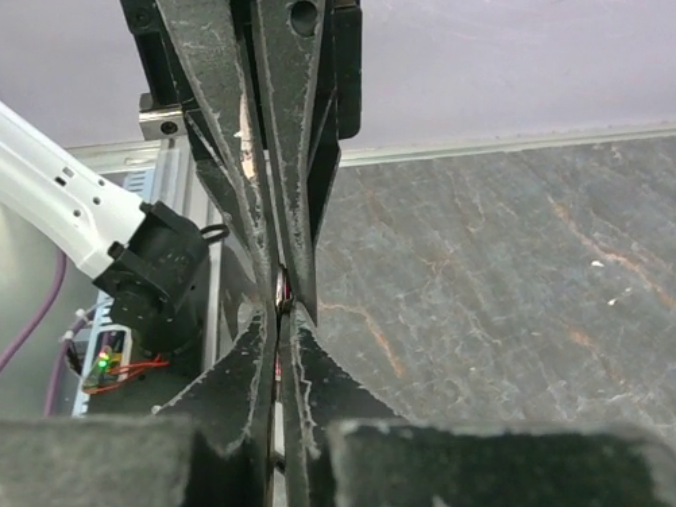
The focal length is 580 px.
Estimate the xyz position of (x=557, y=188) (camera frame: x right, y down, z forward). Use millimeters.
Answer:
(247, -74, 681)

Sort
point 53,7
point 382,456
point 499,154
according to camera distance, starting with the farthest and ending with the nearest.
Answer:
point 499,154, point 53,7, point 382,456

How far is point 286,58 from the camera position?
149mm

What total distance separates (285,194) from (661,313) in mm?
526

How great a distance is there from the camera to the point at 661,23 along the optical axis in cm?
71.0

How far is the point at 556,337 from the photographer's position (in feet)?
1.813

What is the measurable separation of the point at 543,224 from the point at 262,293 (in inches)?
21.65

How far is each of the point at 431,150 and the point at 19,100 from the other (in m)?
0.517

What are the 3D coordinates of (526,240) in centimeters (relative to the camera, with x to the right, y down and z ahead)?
(19.6, -1.4, 63.0)

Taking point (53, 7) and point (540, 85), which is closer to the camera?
point (53, 7)

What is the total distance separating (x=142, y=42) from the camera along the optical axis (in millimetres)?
181

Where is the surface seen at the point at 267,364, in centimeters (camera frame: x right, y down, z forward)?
(-1.2, 1.9, 10.0)

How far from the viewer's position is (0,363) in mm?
538

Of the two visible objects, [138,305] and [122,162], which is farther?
[122,162]

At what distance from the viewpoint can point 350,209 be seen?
2.187ft

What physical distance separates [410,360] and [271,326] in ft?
1.417

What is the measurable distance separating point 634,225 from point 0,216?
721 millimetres

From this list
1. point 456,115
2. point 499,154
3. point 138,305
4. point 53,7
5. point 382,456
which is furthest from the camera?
point 456,115

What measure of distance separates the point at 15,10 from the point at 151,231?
35.9 cm

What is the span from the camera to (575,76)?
2.472 ft

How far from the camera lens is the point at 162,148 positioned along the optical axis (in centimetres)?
74.7

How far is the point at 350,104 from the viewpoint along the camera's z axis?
0.666 ft

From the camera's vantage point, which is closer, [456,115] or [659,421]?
[659,421]
